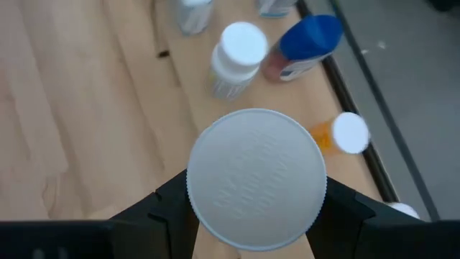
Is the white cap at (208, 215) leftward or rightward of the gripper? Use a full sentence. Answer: Relative to the end effector, the white cap at (208, 215) falls on the left.
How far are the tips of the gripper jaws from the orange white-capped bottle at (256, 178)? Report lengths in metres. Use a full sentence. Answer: The gap between the jaw tips and the orange white-capped bottle at (256, 178) is about 0.035m.
